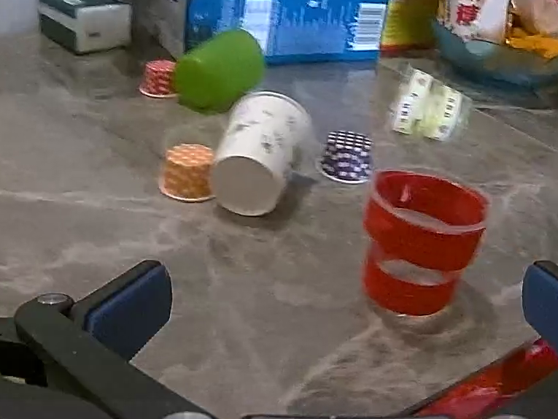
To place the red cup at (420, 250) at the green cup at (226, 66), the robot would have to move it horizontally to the left in the image.
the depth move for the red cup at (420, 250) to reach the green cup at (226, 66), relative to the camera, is farther
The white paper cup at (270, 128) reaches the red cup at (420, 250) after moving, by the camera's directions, 9.2 centimetres to the right, 6.6 centimetres down and 10.6 centimetres back.
